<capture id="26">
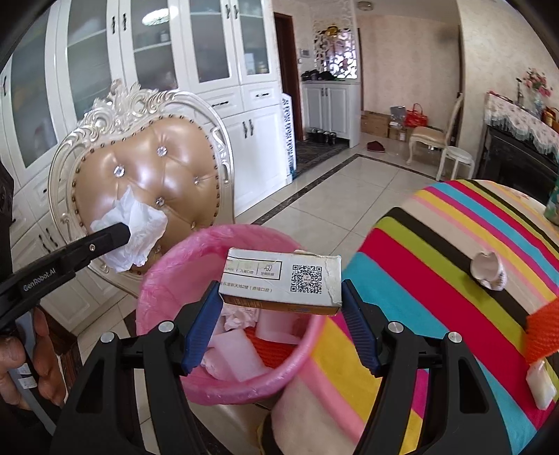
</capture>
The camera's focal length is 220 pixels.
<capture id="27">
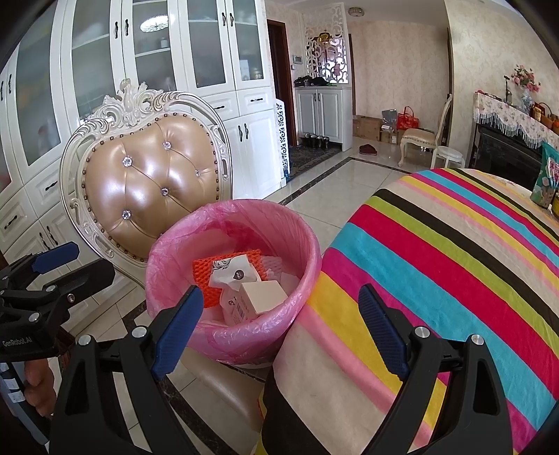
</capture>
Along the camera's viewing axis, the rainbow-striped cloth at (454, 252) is 27 centimetres out.
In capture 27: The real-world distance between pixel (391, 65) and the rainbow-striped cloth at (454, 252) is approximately 415 centimetres.
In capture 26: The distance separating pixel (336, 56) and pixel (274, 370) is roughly 359 centimetres.
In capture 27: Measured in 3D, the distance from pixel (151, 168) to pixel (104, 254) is 25 centimetres.
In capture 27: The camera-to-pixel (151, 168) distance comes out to 47 centimetres.
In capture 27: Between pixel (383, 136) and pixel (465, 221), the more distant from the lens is pixel (383, 136).
